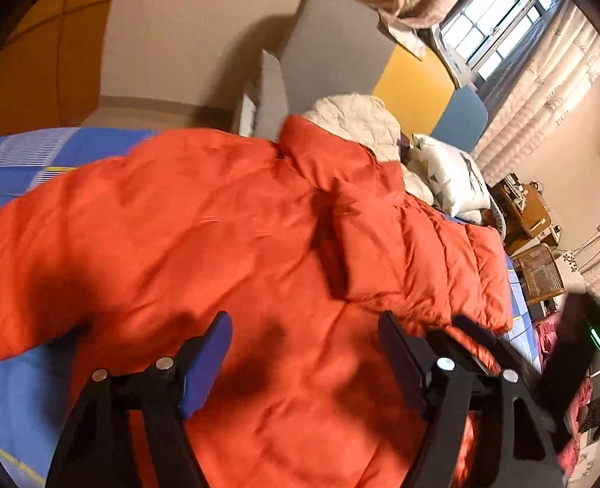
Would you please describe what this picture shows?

Black gripper fingers reach over a puffy orange jacket spread on a bed with a blue checked cover, with a cream quilted item, a white pillow and a curtained window beyond.

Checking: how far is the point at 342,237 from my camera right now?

227 mm

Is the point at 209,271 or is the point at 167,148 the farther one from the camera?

the point at 167,148

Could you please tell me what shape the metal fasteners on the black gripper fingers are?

Round.

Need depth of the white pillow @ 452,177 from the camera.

725 mm

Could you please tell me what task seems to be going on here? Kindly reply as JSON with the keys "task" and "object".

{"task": "apparently folding or arranging a garment on a bed", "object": "orange puffer jacket"}

